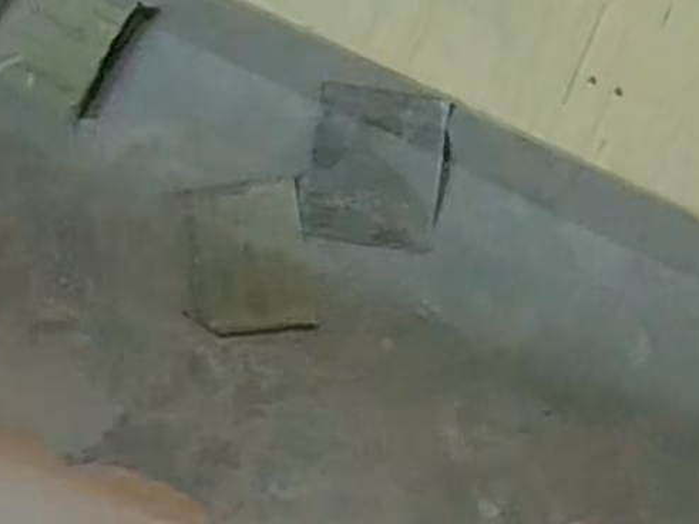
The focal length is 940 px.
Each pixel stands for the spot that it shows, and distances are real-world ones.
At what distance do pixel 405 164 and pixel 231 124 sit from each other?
154 mm

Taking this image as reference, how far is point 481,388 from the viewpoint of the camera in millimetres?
814

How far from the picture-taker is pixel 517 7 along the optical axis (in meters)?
0.75

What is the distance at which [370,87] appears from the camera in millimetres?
819

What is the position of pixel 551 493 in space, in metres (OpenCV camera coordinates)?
(0.175, 0.200, 0.807)

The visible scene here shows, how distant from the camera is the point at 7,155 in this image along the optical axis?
0.82 m

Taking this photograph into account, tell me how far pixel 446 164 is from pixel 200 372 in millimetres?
277

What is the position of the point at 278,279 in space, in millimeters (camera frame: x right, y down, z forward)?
(-61, 15, 816)

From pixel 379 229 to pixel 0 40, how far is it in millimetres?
370

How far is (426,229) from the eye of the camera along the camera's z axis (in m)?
0.82

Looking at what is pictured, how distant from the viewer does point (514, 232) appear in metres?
0.81

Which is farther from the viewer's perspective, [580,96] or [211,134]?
[211,134]

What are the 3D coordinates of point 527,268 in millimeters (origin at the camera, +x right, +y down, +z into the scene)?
(155, 6, 813)

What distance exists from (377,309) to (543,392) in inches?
6.32

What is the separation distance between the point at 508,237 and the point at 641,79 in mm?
172

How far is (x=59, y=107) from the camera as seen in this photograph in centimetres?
82.3

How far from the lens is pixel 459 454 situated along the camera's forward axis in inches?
31.94

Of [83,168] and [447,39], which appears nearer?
[447,39]

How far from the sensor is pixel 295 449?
31.59 inches

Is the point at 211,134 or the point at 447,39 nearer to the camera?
the point at 447,39

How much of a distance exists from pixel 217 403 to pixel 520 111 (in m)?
0.35
